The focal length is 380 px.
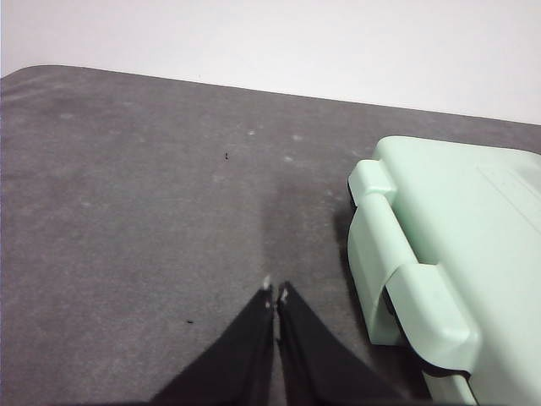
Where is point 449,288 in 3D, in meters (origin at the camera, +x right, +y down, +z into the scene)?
(0.086, 0.042, 0.193)

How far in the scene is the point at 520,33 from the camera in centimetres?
66.4

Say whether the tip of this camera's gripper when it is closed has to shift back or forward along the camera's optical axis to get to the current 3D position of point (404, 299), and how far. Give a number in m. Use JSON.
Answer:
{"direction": "forward", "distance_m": 0.074}

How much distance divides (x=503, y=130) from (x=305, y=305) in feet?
2.384

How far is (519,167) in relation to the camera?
12.49 inches

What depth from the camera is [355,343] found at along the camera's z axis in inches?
10.04

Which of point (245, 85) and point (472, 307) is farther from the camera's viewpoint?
point (245, 85)

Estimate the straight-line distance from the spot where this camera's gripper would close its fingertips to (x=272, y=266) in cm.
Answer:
18.5

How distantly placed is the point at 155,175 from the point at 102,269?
142 mm

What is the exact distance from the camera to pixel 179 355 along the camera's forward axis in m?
0.230

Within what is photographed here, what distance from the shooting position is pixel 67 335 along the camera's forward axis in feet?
0.758

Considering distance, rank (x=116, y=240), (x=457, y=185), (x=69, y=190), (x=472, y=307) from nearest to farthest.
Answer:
1. (x=472, y=307)
2. (x=457, y=185)
3. (x=116, y=240)
4. (x=69, y=190)

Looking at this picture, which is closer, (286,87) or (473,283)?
(473,283)

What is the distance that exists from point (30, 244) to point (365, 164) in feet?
0.864

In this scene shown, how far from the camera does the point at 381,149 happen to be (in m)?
0.324

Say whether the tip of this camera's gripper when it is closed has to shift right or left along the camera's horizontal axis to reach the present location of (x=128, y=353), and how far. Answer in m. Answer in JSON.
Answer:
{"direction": "left", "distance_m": 0.088}

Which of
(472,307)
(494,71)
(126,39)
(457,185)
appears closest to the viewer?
(472,307)

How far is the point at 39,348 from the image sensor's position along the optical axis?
0.222 metres

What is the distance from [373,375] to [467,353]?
0.121 m

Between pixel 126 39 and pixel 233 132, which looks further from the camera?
pixel 126 39

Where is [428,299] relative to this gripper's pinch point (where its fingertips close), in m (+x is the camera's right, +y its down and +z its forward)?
(0.072, 0.017, 0.063)

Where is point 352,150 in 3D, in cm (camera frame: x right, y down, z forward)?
(10.3, -7.2, 52.5)

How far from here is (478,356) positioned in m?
0.168

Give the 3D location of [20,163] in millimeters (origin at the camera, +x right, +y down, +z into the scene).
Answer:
(-253, -39, 382)

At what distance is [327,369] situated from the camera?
0.074m

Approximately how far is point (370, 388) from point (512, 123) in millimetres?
820

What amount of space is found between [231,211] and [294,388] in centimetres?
27.8
